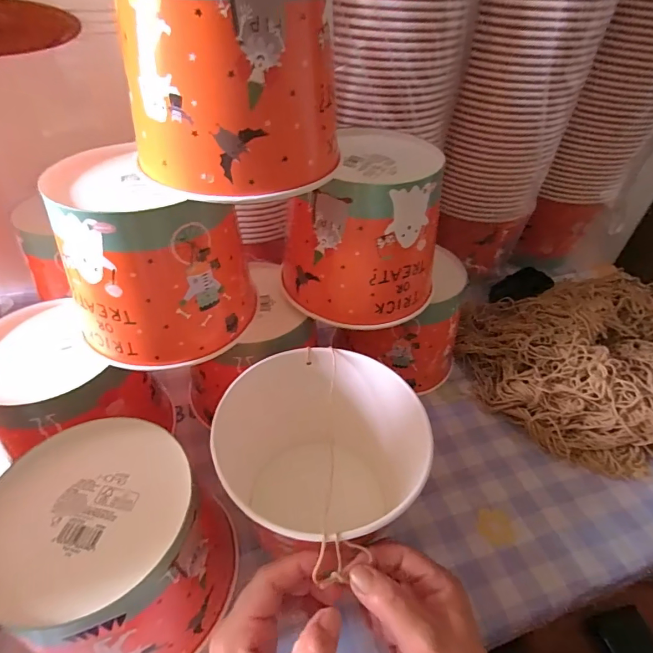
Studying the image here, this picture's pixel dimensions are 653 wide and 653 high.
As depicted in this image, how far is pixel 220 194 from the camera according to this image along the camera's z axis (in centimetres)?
28.2

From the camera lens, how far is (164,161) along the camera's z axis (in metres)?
0.280

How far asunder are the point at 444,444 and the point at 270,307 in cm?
23.8

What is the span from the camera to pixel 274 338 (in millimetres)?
399

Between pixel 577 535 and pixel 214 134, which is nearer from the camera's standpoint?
pixel 214 134

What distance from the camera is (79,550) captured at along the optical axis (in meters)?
0.256

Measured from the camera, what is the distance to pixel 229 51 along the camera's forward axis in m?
0.234

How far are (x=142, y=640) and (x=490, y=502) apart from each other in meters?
0.323

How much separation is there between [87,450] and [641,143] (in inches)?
28.23

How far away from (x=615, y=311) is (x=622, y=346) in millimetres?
47

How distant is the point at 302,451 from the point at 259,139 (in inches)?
11.54

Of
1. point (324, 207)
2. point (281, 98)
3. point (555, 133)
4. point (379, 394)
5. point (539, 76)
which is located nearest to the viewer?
point (281, 98)

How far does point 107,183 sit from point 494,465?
1.486 ft

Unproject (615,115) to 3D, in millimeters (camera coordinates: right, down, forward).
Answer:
(386, -282, 557)

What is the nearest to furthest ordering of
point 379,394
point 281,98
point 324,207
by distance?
point 281,98, point 324,207, point 379,394

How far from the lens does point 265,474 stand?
1.362 feet

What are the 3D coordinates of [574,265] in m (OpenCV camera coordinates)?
(0.416, -0.102, 0.701)

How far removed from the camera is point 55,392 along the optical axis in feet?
1.110

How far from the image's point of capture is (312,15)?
0.252m

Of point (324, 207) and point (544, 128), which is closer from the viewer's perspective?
point (324, 207)

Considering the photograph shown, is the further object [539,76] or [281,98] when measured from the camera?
[539,76]

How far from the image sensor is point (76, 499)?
280 mm

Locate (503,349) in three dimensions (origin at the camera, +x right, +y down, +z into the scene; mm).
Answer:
(220, 29, 520)
